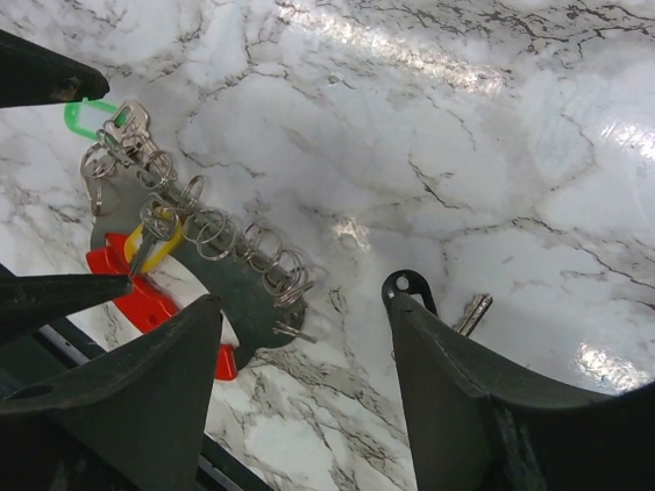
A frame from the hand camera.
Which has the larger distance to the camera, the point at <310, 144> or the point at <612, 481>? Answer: That's the point at <310, 144>.
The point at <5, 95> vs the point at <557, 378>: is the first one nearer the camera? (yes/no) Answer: Yes.
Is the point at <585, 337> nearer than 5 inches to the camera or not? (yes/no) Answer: No.
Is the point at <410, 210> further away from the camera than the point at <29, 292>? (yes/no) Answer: Yes.
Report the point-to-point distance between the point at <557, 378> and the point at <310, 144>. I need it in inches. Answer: Around 5.8 inches, point to point.
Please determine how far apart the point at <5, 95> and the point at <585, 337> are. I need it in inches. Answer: I get 9.3 inches.
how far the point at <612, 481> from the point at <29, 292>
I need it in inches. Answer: Around 5.5 inches, point to point.
